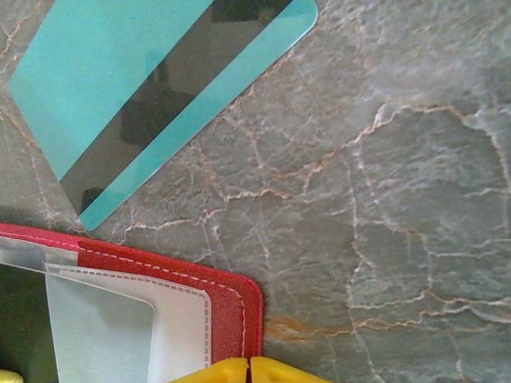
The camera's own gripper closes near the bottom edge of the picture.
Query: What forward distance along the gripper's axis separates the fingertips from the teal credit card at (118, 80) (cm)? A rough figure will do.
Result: 3 cm
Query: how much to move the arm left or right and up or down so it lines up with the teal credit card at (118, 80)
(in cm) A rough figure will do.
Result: 3 cm left, 6 cm up
